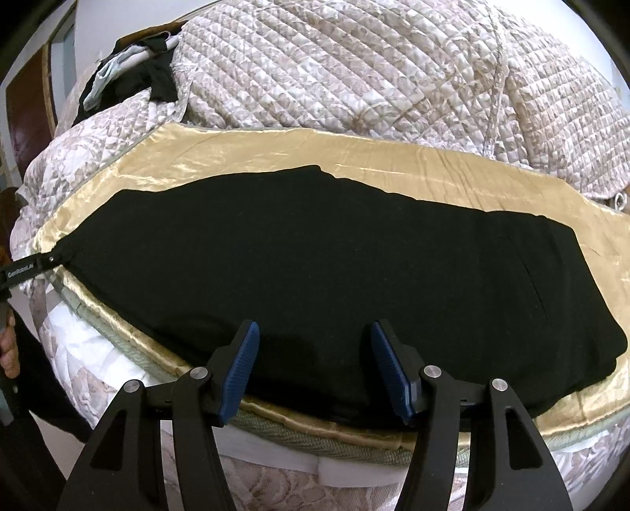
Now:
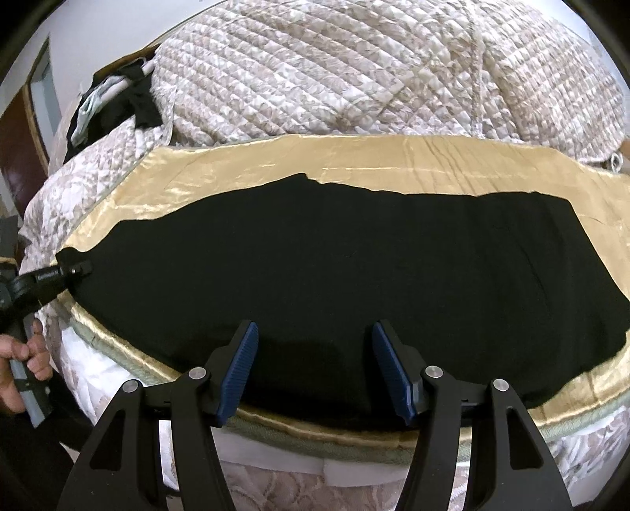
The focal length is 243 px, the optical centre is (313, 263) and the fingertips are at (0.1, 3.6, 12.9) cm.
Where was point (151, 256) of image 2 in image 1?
[151, 226]
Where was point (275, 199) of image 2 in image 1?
[286, 187]
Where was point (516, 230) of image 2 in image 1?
[521, 248]
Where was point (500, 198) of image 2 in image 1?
[508, 216]
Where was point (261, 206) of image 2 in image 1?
[271, 192]
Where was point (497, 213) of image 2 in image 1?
[505, 229]
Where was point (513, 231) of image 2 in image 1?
[518, 248]
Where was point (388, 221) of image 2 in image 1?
[399, 222]
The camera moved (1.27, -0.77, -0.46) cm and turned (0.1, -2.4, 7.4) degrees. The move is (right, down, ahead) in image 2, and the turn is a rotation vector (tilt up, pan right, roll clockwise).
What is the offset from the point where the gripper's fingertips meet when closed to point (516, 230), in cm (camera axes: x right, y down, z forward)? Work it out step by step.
Match in image 1: (521, 248)
Lens distortion: too large to triangulate
Estimated depth ≈ 13.6 cm
Right of the camera ≈ 15.5 cm
Down from the camera ≈ -2.5 cm
From the fingertips = (right, down, depth) - fingertips = (15.5, -2.5, 13.6) - (0.1, 3.6, 12.9) = (15.4, -6.1, 0.7) cm
Between the fingers? no
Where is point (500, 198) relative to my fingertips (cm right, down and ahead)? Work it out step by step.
Match in image 1: (508, 216)
Lens distortion: too large to triangulate
Estimated depth ≈ 16.5 cm
Right of the camera ≈ 16.9 cm
Down from the camera ≈ -5.9 cm
From the fingertips = (right, down, depth) - fingertips = (16.9, -5.9, 16.5) - (0.1, 3.6, 12.9) = (16.8, -9.5, 3.6) cm
Between the fingers? no
